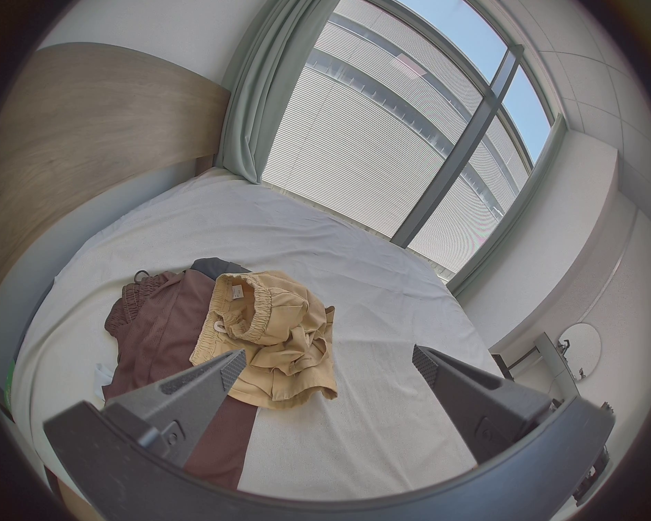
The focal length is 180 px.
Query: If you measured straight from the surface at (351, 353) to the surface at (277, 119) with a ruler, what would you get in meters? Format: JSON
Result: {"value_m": 1.183}
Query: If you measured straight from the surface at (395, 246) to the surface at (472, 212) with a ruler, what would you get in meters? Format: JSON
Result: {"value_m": 0.906}
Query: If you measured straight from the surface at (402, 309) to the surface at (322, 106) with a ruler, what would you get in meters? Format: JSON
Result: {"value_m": 1.245}
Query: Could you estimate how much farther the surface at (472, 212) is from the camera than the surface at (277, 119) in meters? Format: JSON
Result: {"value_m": 0.557}
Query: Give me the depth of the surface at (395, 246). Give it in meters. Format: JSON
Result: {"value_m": 1.458}
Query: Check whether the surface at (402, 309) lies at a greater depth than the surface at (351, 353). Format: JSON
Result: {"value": true}
